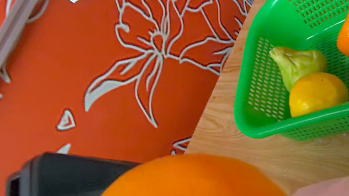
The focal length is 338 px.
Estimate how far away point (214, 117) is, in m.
0.74
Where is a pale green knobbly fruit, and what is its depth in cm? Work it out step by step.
Pixel: (297, 63)
Opposite edges: (279, 70), (317, 51)
Size in pixels = sqrt((317 - 279)^2 + (70 - 51)^2) = 42 px
Physical size: about 6.2 cm
Distance = focal length * physical size / size in pixels = 338 * 6.2 / 42 = 49.9 cm
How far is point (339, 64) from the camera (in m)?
0.52
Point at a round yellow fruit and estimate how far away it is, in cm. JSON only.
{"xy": [317, 92], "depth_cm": 43.8}
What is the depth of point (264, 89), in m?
0.56
